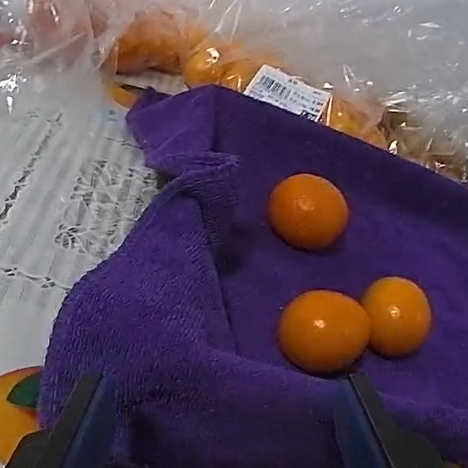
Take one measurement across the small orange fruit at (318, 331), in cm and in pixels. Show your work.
Real span ≈ 3.5 cm
Endpoints: (279, 323), (367, 342)
Span in pixels = √((367 - 279)² + (342 - 323)²) = 90 px
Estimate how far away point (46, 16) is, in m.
0.27
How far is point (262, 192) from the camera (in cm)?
28.8
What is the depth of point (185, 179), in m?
0.20
